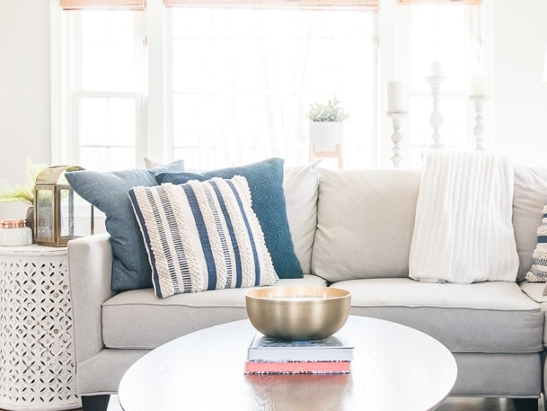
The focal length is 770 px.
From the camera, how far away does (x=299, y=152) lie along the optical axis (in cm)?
526

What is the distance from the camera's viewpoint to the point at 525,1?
4954mm

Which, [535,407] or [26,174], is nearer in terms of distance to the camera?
[535,407]

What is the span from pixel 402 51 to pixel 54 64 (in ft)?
7.67

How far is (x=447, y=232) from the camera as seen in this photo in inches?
114

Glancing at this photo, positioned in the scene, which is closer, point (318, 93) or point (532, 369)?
point (532, 369)

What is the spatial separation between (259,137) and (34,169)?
6.82 feet

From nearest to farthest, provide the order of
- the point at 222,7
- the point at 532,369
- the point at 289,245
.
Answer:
the point at 532,369 → the point at 289,245 → the point at 222,7

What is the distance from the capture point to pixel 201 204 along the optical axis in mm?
2775

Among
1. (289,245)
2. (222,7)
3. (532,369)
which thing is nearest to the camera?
(532,369)

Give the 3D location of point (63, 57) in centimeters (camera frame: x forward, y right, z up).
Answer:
(528, -142, 101)

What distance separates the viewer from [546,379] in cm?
244

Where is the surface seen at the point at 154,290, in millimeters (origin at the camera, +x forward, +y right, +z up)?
(2686, -405, -289)

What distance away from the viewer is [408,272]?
119 inches

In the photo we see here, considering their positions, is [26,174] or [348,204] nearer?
[348,204]

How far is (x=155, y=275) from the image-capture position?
105 inches

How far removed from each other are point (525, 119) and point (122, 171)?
10.2 ft

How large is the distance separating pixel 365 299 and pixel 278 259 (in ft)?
1.43

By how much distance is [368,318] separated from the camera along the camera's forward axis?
7.22 feet

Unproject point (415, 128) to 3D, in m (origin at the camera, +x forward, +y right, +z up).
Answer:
(5.20, 0.98, 0.53)

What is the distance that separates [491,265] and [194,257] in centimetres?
110

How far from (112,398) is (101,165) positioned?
99.8 inches

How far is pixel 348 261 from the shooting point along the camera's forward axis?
9.94 ft
